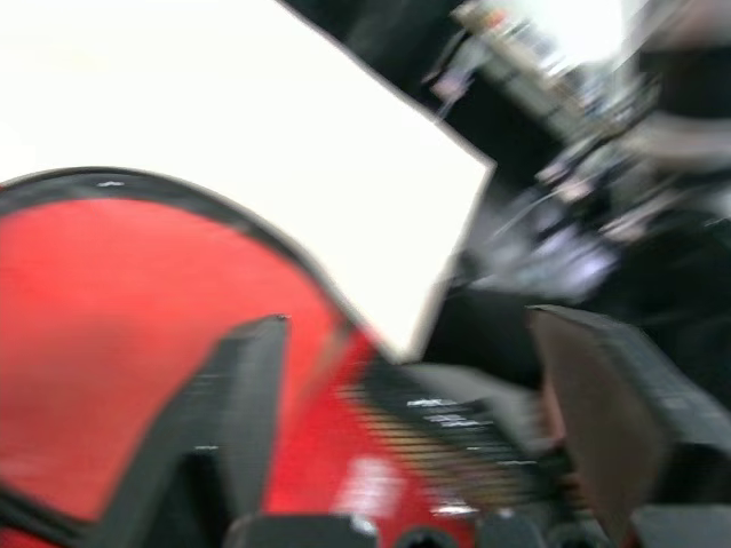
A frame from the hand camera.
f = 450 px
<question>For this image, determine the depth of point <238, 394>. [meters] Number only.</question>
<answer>0.072</answer>
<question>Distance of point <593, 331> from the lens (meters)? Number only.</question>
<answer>0.084</answer>
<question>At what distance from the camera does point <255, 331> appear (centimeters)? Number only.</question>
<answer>8.9</answer>
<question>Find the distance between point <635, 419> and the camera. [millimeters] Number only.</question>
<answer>70</answer>
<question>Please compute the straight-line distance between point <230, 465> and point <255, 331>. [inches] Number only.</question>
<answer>1.1</answer>
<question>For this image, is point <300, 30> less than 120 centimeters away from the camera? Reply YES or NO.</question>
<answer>YES</answer>
